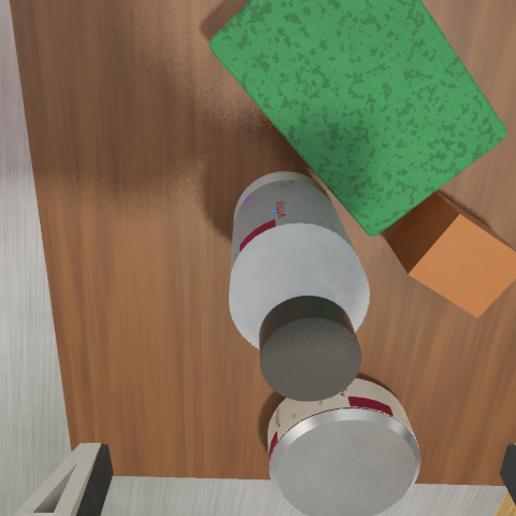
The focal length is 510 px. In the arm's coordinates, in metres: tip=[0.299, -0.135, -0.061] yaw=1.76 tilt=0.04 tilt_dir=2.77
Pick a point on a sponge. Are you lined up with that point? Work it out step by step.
Sponge: pixel (362, 97)
Going straight down, the gripper lands at: (292, 358)
Offset right in the picture ~ 0.033 m
Offset up in the picture ~ 0.062 m
Picture right, in the arm's axes = (cos(yaw), sin(yaw)) = (cos(1.76), sin(1.76)) = (-0.188, 0.982)
Picture up, in the arm's axes = (-sin(yaw), cos(yaw)) = (-0.982, -0.188)
Move = offset right * picture right + offset up * picture up = 0.033 * (-0.188, 0.982) + 0.062 * (-0.982, -0.188) = (-0.067, 0.021) m
Target = tip + move = (0.299, -0.135) + (-0.067, 0.021) = (0.232, -0.114) m
Length of the move = sqrt((-0.067)**2 + 0.021**2) = 0.070 m
Lined up (within 0.02 m)? 0.070 >= 0.02, so no
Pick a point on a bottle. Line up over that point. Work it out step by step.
Bottle: pixel (297, 287)
Going straight down, the gripper lands at: (292, 358)
Offset right in the picture ~ 0.003 m
Offset up in the picture ~ 0.014 m
Picture right, in the arm's axes = (cos(yaw), sin(yaw)) = (cos(1.76), sin(1.76)) = (-0.188, 0.982)
Picture up, in the arm's axes = (-sin(yaw), cos(yaw)) = (-0.982, -0.188)
Move = offset right * picture right + offset up * picture up = 0.003 * (-0.188, 0.982) + 0.014 * (-0.982, -0.188) = (-0.014, 0.000) m
Target = tip + move = (0.299, -0.135) + (-0.014, 0.000) = (0.285, -0.135) m
Length of the move = sqrt((-0.014)**2 + 0.000**2) = 0.014 m
Lined up before the move (within 0.02 m)? 0.014 < 0.02, so yes
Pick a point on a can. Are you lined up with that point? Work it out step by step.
Can: pixel (343, 452)
Going straight down, the gripper lands at: (292, 358)
Offset right in the picture ~ 0.037 m
Offset up in the picture ~ -0.122 m
Picture right, in the arm's axes = (cos(yaw), sin(yaw)) = (cos(1.76), sin(1.76)) = (-0.188, 0.982)
Picture up, in the arm's axes = (-sin(yaw), cos(yaw)) = (-0.982, -0.188)
Move = offset right * picture right + offset up * picture up = 0.037 * (-0.188, 0.982) + (-0.122) * (-0.982, -0.188) = (0.113, 0.059) m
Target = tip + move = (0.299, -0.135) + (0.113, 0.059) = (0.412, -0.076) m
Length of the move = sqrt(0.113**2 + 0.059**2) = 0.127 m
Lined up (within 0.02 m)? 0.127 >= 0.02, so no
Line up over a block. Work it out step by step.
Block: pixel (456, 254)
Going straight down, the gripper lands at: (292, 358)
Offset right in the picture ~ 0.079 m
Offset up in the picture ~ -0.004 m
Picture right, in the arm's axes = (cos(yaw), sin(yaw)) = (cos(1.76), sin(1.76)) = (-0.188, 0.982)
Picture up, in the arm's axes = (-sin(yaw), cos(yaw)) = (-0.982, -0.188)
Move = offset right * picture right + offset up * picture up = 0.079 * (-0.188, 0.982) + (-0.004) * (-0.982, -0.188) = (-0.011, 0.078) m
Target = tip + move = (0.299, -0.135) + (-0.011, 0.078) = (0.288, -0.057) m
Length of the move = sqrt((-0.011)**2 + 0.078**2) = 0.079 m
Lined up before the move (within 0.02 m)? 0.079 >= 0.02, so no
